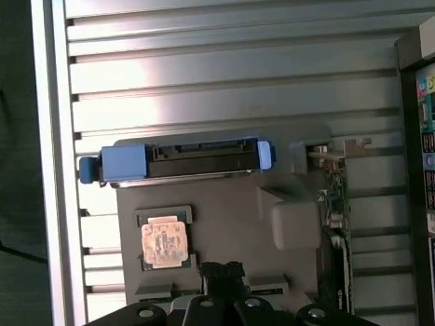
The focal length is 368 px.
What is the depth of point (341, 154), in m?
0.256
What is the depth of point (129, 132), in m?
0.377
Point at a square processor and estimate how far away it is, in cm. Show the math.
Pixel: (161, 241)
Opposite edges: (162, 217), (167, 268)
Size in pixels = sqrt((167 - 162)^2 + (268 - 217)^2) = 51 px
Real size: about 4.9 cm
Distance = focal length * real size / size in pixels = 368 * 4.9 / 51 = 35.4 cm
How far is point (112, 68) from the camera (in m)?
0.378
